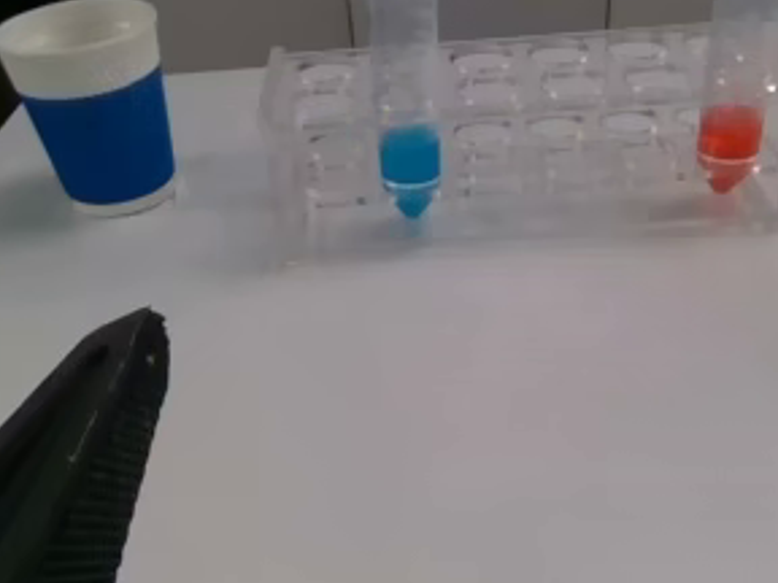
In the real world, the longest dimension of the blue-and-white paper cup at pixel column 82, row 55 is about 10.8 cm.
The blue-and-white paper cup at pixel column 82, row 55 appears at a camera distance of 39.5 cm.
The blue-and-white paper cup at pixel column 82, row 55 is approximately 6.4 cm in width.
